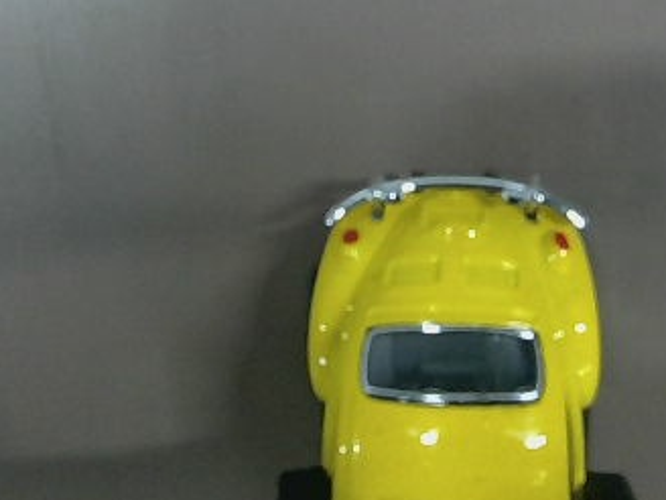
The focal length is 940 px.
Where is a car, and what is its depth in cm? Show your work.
Pixel: (455, 413)
Edge pixels: (321, 427), (583, 427)
Apparent size = 583 − 321 = 262 px
Physical size ≈ 3.8 cm
Distance from the camera = focal length × physical size / apparent size = 940 × 3.8 / 262 = 13.6 cm
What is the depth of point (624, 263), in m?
0.16
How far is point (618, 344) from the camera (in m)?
0.17
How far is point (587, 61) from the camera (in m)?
0.16
